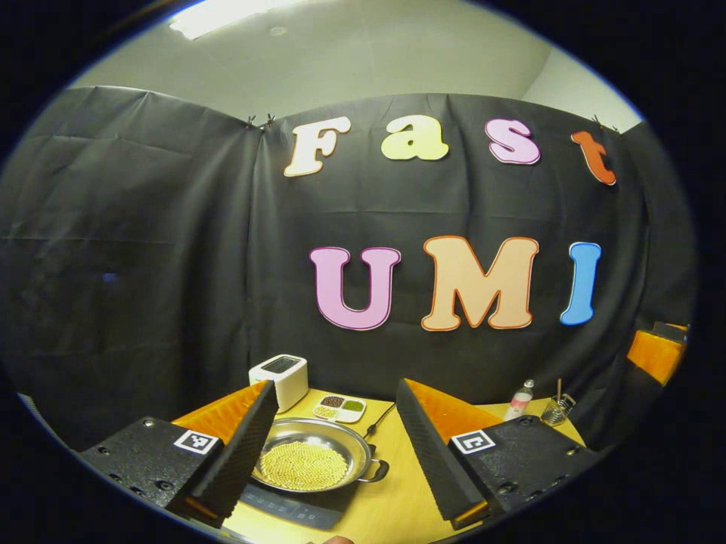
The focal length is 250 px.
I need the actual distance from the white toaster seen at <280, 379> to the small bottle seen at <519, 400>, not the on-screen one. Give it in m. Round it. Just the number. 0.70
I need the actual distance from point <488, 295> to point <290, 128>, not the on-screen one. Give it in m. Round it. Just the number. 1.06
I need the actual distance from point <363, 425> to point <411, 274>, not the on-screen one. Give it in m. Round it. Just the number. 0.54
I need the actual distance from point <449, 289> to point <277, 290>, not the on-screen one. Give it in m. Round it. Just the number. 0.59
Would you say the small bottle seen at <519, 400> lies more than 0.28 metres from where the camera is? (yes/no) Yes
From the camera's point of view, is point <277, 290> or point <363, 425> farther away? point <277, 290>
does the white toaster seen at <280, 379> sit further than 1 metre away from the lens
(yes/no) No
